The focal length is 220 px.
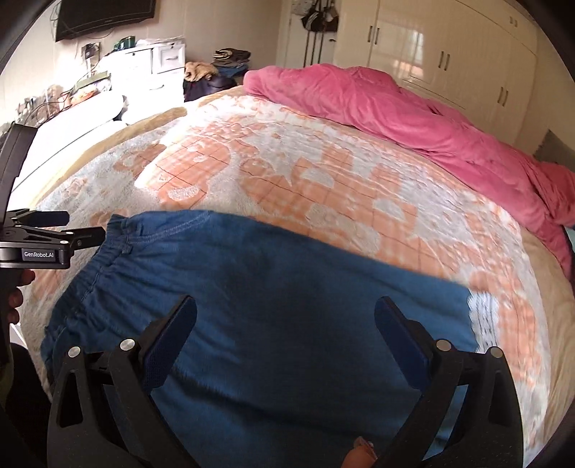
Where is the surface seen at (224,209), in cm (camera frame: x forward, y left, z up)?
(27.3, 7.9, 3.4)

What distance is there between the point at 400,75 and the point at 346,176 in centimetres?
234.2

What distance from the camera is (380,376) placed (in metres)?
0.146

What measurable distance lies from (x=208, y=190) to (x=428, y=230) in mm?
341

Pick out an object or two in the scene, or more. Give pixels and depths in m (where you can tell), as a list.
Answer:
- crumpled pink duvet (413,115): 0.522 m
- elastic waistband (96,273)
- white dresser (151,61)
- white lace hem (483,313)

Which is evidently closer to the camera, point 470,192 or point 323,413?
point 323,413

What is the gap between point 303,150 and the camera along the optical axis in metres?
0.414

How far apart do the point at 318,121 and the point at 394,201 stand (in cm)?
31.8

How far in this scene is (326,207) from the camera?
300 mm

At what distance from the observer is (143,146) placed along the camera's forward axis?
0.375 metres

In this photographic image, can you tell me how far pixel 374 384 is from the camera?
0.140 meters

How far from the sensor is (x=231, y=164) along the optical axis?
350 millimetres

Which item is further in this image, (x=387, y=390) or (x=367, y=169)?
(x=367, y=169)

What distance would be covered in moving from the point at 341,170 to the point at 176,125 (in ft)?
1.402

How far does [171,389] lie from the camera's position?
11.8 centimetres

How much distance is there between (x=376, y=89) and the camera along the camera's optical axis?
22.94 inches

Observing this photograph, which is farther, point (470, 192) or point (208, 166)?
point (470, 192)

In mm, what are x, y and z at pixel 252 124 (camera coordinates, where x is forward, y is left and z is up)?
(489, 82, 276)
